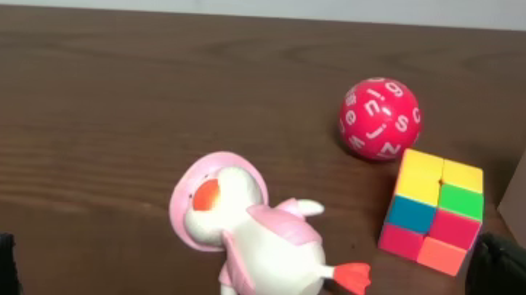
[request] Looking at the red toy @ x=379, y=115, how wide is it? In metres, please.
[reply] About 0.058 m across.
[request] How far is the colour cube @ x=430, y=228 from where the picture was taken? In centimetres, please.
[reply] It's 27.8 cm away.
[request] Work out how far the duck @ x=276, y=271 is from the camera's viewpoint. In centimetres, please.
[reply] It's 24.1 cm away.
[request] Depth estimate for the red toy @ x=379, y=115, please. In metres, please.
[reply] Estimated at 0.345 m.
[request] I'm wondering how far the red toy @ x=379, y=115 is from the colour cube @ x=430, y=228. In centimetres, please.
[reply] Close to 9.3 cm.
